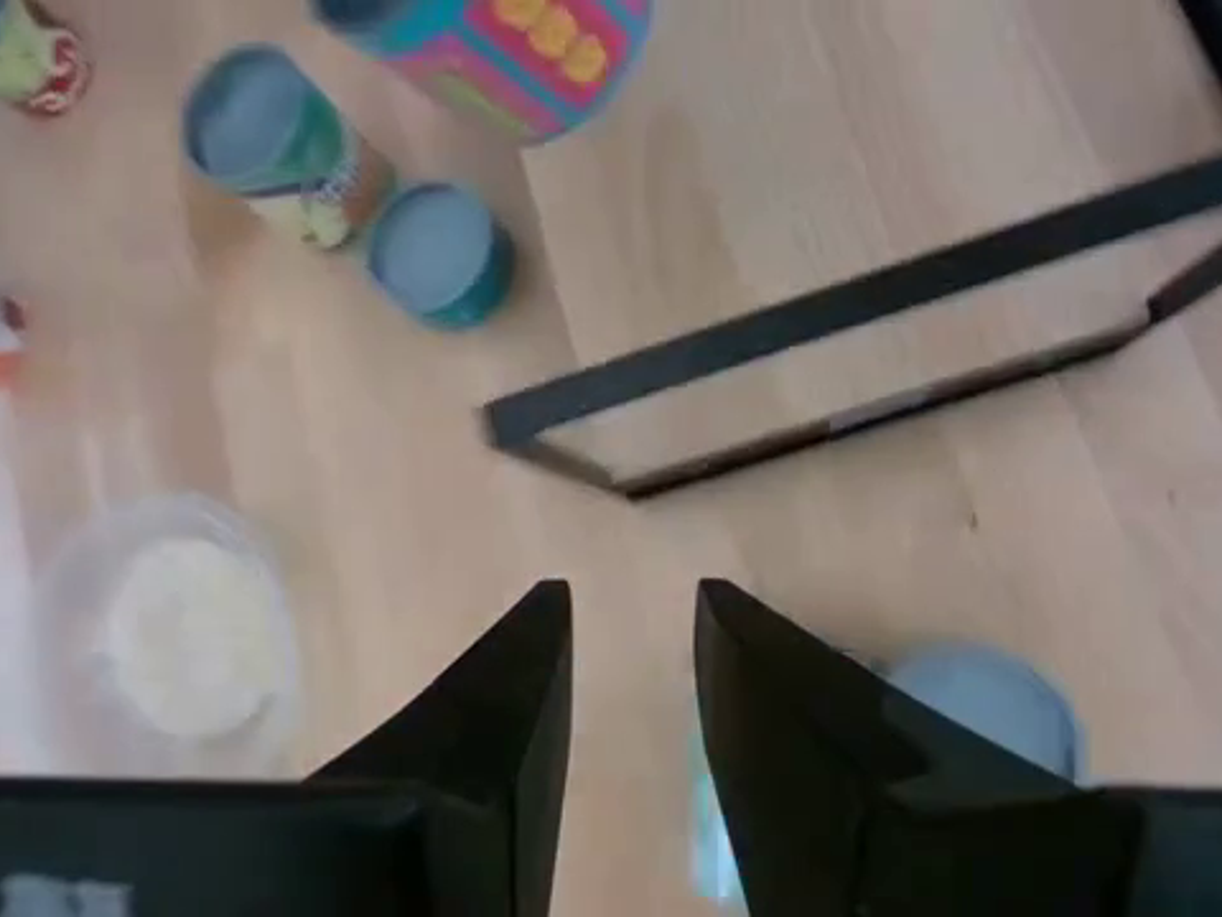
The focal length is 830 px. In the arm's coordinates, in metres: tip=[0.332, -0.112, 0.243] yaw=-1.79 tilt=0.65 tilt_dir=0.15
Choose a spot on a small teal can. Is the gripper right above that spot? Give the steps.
Small teal can: pixel (439, 243)
Going straight down, the gripper lands at: (738, 653)
Error right in the picture ≈ -0.123 m
Error up in the picture ≈ 0.188 m
Picture right, in the arm's axes = (cos(yaw), sin(yaw)) = (cos(-1.79), sin(-1.79)) = (-0.217, -0.976)
Picture up, in the arm's axes = (-sin(yaw), cos(yaw)) = (0.976, -0.217)
Move = error right * picture right + error up * picture up = -0.123 * (-0.217, -0.976) + 0.188 * (0.976, -0.217) = (0.210, 0.079) m
Goal = tip + move = (0.332, -0.112) + (0.210, 0.079) = (0.542, -0.033) m
Distance to move = sqrt(0.210^2 + 0.079^2) = 0.224 m
Lined up (within 0.02 m)? 0.224 >= 0.02, so no
